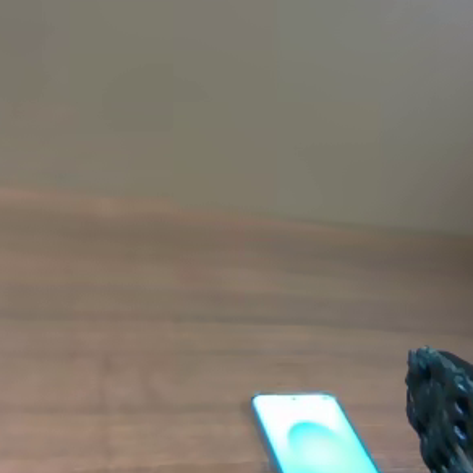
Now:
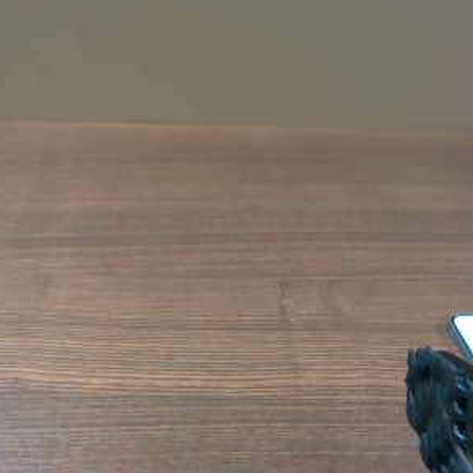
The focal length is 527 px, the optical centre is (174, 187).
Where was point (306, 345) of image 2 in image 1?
[120, 427]
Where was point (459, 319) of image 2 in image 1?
[258, 399]
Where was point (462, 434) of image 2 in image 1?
on the gripper
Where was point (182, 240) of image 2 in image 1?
[9, 316]
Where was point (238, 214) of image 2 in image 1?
[70, 290]
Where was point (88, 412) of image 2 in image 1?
out of view
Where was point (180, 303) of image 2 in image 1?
out of view
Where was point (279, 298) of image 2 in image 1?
[99, 379]
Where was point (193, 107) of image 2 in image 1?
[38, 177]
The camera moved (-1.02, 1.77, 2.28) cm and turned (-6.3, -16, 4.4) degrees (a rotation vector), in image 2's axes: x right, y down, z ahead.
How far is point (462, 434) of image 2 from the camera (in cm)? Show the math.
Match in image 1: it moves with the camera, so can't triangulate
Estimated depth ~ 8.2 cm
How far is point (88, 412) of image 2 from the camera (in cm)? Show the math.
Match in image 1: out of view, so can't triangulate
Estimated depth ~ 28.5 cm
